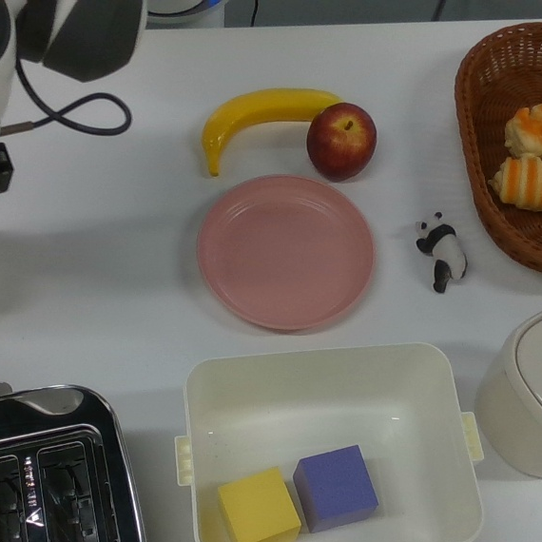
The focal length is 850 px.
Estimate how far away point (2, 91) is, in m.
0.548
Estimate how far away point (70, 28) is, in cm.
59.2
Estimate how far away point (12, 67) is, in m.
0.539
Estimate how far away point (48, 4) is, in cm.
58.1
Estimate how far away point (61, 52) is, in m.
0.607
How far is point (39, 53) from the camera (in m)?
0.611
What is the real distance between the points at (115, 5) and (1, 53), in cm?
10.8
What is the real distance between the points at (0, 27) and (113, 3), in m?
0.102
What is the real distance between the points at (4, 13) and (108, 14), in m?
0.092
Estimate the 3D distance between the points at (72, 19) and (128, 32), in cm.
4.2
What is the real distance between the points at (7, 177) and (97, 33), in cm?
22.4
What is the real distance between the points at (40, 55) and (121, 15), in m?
0.067
